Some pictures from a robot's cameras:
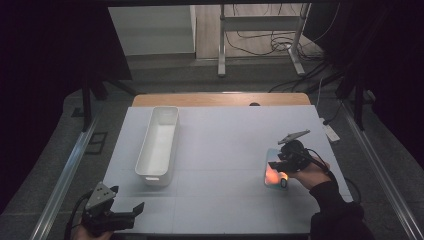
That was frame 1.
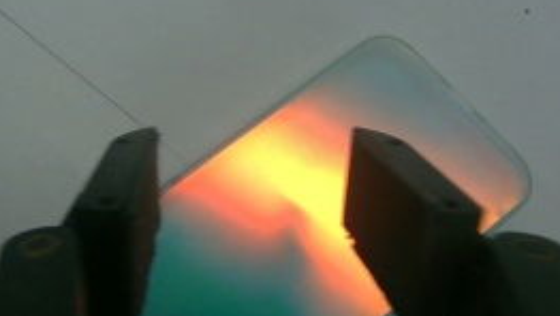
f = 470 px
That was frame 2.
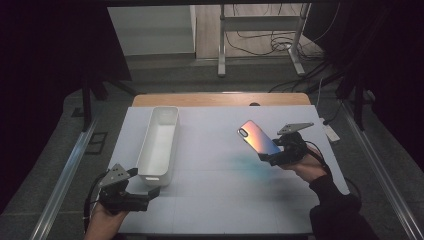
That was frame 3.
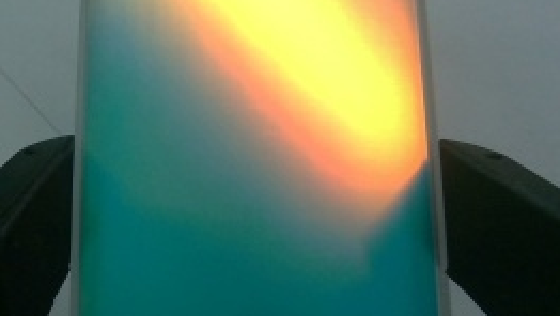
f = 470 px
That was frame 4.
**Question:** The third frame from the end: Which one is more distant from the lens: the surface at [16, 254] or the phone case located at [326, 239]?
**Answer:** The phone case located at [326, 239]

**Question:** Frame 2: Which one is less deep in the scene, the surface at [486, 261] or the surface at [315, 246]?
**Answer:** The surface at [486, 261]

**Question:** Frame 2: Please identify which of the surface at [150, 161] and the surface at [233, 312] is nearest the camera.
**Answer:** The surface at [150, 161]

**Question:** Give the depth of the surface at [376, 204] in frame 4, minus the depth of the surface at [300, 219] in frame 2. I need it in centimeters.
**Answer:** -7.4 cm

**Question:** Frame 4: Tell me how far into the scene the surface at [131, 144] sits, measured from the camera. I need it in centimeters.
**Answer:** Approx. 8.1 cm

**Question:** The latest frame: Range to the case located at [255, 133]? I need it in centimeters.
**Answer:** Approx. 8.5 cm

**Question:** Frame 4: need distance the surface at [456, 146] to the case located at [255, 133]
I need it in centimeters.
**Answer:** Approx. 3.7 cm

